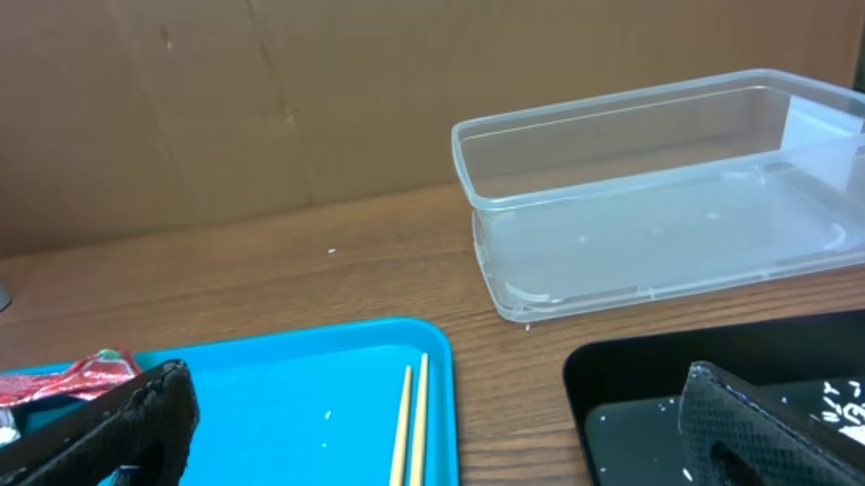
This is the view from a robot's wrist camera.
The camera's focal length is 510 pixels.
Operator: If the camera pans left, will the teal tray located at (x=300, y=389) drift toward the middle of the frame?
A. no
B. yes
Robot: B.
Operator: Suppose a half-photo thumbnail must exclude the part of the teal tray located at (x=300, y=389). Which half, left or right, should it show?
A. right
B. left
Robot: A.
